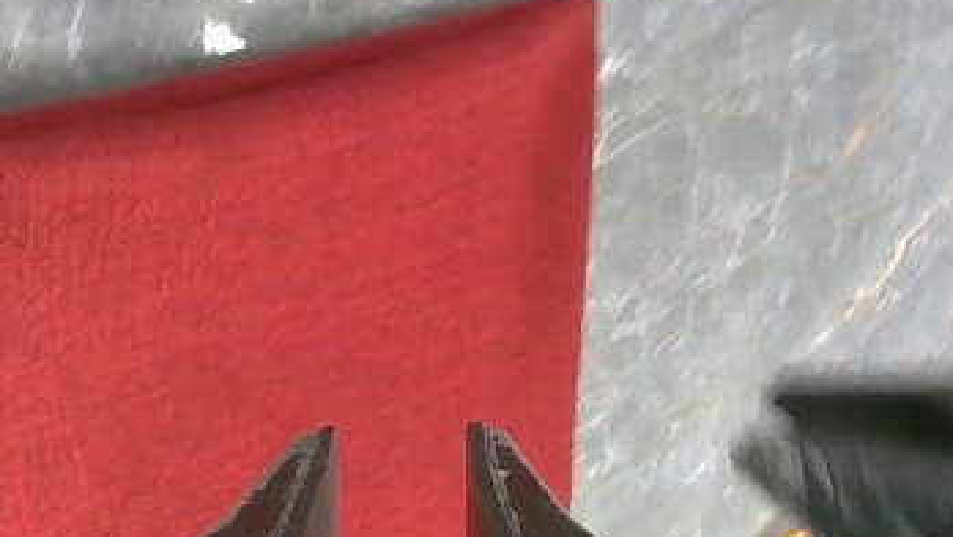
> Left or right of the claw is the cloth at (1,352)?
Left.
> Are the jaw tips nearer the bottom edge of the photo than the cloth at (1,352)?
Yes.
